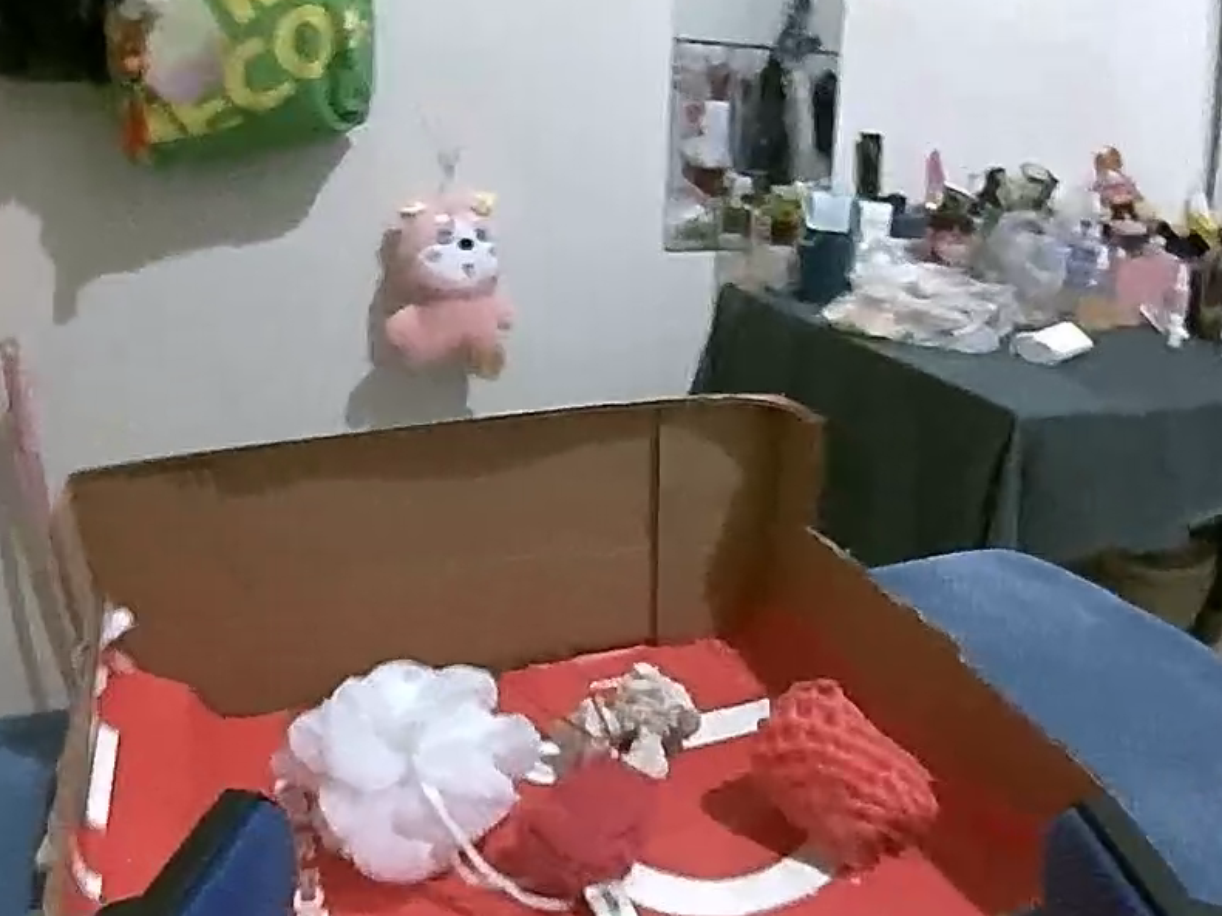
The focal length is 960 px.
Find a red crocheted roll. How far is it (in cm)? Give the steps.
Pixel: (828, 766)
Edges: (792, 822), (881, 733)
Size in the image = √((881 − 792)² + (822 − 733)²) = 126 px
True size ≈ 5.1 cm
Depth = focal length × true size / size in the image = 960 × 5.1 / 126 = 38.9 cm
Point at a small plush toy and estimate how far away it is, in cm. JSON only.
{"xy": [442, 258], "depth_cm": 119.4}
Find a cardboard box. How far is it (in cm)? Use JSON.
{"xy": [502, 544], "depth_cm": 46.1}
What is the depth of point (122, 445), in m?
1.190
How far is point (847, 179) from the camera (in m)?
1.482
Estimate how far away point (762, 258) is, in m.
1.421
